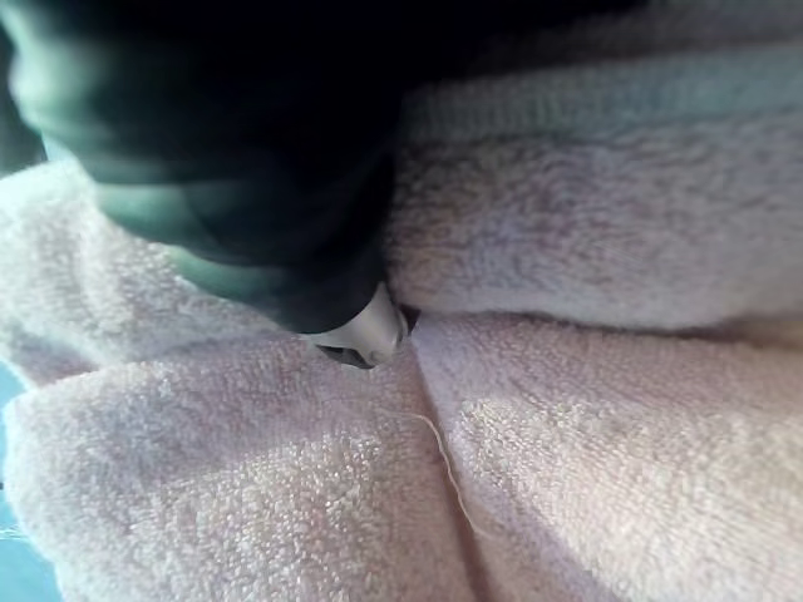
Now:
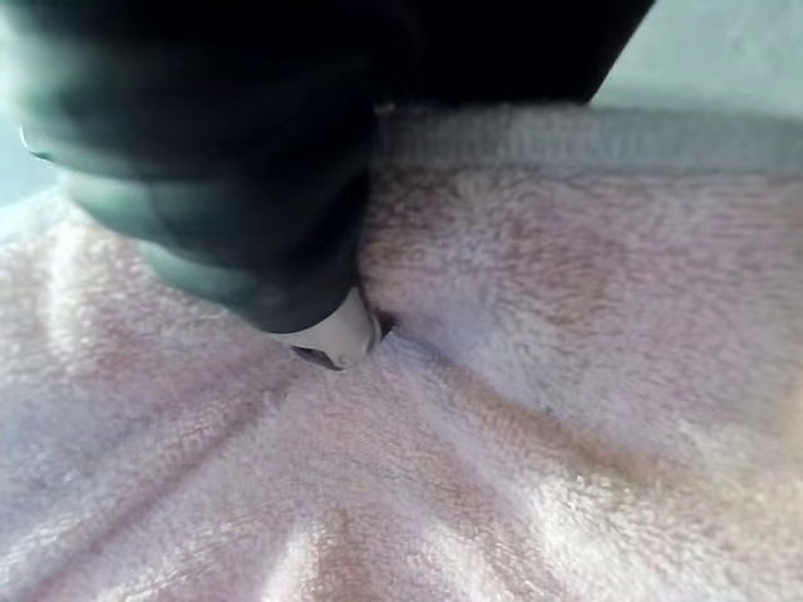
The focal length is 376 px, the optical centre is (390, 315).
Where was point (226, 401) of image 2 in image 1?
hidden
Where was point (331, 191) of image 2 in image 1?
on the gripper
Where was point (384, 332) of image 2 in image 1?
moved
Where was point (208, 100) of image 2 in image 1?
on the gripper
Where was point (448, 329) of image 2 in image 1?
moved
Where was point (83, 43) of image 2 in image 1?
on the gripper
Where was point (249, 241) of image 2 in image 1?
on the gripper
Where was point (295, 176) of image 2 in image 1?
on the gripper
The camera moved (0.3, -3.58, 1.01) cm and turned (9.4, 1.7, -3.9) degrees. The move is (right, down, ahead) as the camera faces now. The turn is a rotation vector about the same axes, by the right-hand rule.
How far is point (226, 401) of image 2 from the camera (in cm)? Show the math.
Match in image 1: hidden, so can't triangulate
Depth ≈ 11.0 cm
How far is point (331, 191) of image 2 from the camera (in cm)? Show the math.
Match in image 1: it moves with the camera, so can't triangulate
Depth ≈ 7.8 cm
